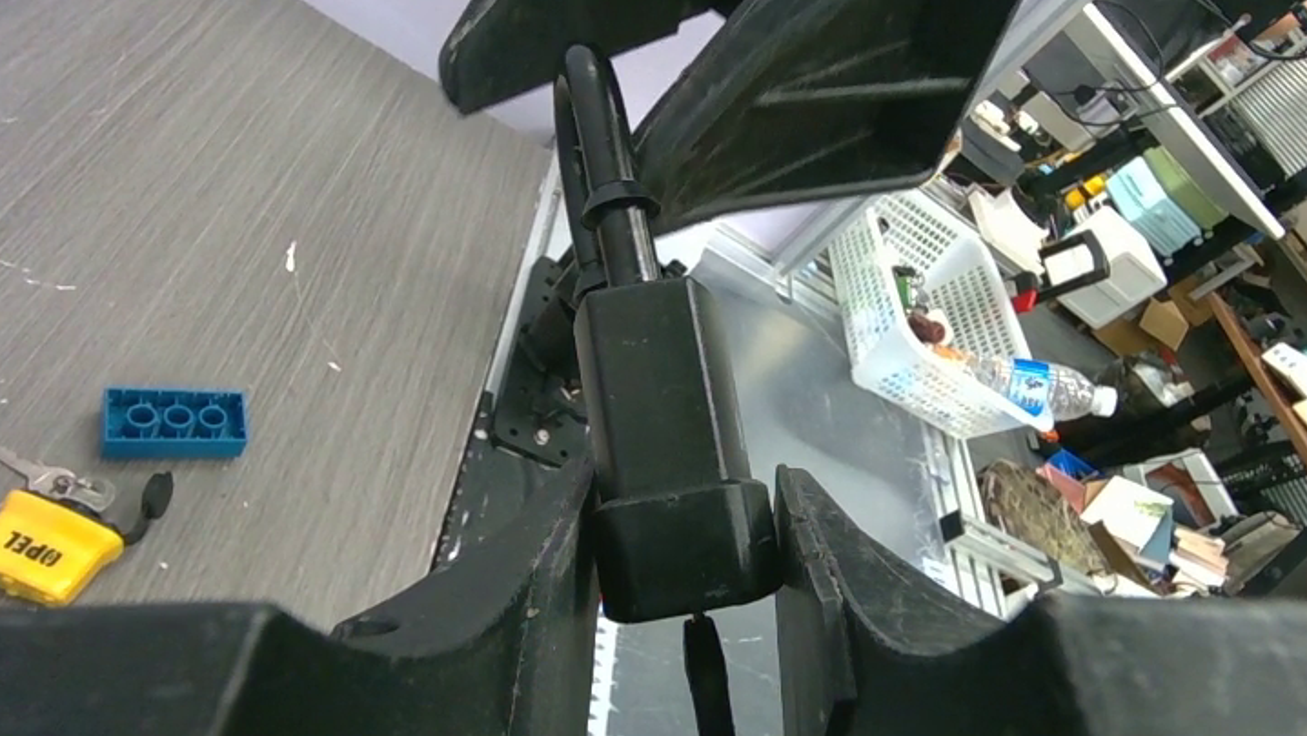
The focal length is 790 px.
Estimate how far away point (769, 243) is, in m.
0.913
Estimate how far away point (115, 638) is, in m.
0.033
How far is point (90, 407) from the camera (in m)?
0.408
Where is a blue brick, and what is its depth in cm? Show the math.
Position in the image: (164, 423)
Opposite edges: (174, 390), (174, 458)
Size in the image = 458 - 390 = 68 px
Physical size ≈ 3.7 cm
Depth = focal length × physical size / size in the image = 790 × 3.7 / 68 = 43.0 cm
